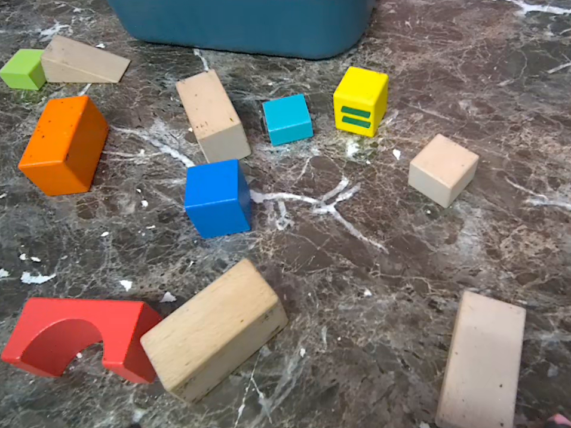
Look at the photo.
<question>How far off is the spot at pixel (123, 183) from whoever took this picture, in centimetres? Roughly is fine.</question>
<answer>The spot at pixel (123, 183) sits about 29 centimetres away.</answer>
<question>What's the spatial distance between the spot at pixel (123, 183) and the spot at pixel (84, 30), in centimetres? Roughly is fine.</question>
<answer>That's roughly 20 centimetres.</answer>
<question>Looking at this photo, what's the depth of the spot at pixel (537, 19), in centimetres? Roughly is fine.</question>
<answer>The spot at pixel (537, 19) sits about 31 centimetres away.</answer>
